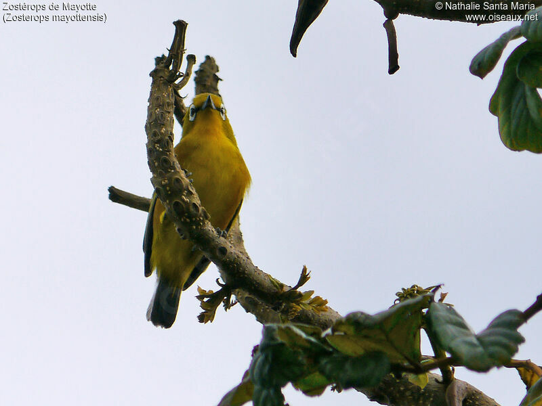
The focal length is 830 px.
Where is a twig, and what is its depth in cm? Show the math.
Pixel: (391, 47)
Opposite edges: (389, 18), (393, 73)
Apparent size = √((393 − 389)² + (73 − 18)²) = 55 px
True size ≈ 2.6 cm
Depth = focal length × true size / apparent size = 830 × 2.6 / 55 = 39.2 cm
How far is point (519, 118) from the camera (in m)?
0.329
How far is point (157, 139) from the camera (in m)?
0.433
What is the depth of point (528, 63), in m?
0.313
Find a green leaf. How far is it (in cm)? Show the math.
Pixel: (383, 331)
Opposite edges: (327, 340), (421, 325)
Apparent size = √((421 − 327)² + (340 − 325)²) = 95 px
True size ≈ 3.4 cm
Depth = focal length × true size / apparent size = 830 × 3.4 / 95 = 29.7 cm
